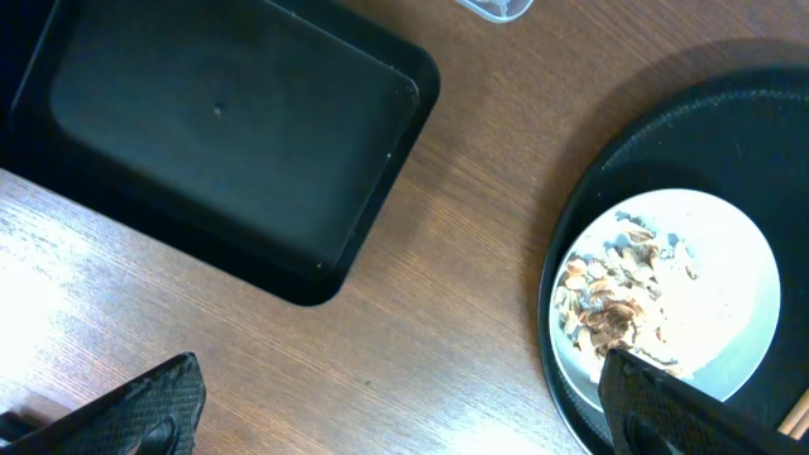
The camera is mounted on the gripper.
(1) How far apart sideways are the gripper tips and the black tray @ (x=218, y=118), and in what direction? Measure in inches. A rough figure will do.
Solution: 5 inches left.
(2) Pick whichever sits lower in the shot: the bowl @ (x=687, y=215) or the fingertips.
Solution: The fingertips.
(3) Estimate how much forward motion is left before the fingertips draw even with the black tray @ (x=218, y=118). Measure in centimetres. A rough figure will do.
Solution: 23 centimetres.
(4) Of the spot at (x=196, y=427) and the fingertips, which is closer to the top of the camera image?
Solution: The fingertips.
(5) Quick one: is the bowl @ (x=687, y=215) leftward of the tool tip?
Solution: No.
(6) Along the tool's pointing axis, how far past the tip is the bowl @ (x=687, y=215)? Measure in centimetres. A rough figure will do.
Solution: 22 centimetres.
